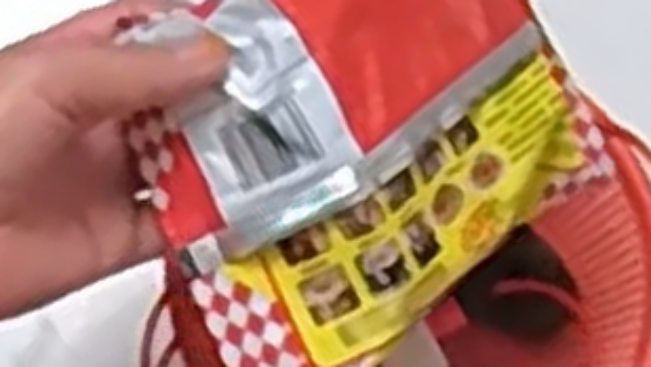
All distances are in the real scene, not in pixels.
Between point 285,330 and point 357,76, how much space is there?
77 millimetres

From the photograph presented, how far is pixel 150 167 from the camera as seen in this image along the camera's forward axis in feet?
1.56

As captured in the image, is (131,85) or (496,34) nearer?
(131,85)

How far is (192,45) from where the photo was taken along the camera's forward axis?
46.2cm

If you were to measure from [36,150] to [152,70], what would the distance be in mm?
42

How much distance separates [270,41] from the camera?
465 mm

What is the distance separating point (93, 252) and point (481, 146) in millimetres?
128

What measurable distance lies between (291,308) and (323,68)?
7.1 centimetres

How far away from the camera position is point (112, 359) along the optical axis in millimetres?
626

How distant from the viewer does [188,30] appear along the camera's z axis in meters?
0.46

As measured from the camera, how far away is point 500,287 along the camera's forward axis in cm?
62.0

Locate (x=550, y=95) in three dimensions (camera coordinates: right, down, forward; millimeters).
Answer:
(73, -29, 537)

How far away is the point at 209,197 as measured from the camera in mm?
473

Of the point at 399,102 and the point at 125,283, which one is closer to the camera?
the point at 399,102

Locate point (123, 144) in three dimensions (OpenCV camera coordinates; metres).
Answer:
(-0.061, -0.012, 0.482)

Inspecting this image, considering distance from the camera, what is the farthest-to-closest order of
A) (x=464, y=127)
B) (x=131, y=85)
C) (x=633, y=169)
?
(x=633, y=169), (x=464, y=127), (x=131, y=85)

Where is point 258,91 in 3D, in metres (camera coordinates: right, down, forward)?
(-0.019, -0.026, 0.465)

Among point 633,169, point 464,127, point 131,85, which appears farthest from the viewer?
point 633,169

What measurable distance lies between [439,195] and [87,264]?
0.11m

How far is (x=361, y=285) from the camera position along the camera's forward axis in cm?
47.7

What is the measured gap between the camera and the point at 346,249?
47.4 cm
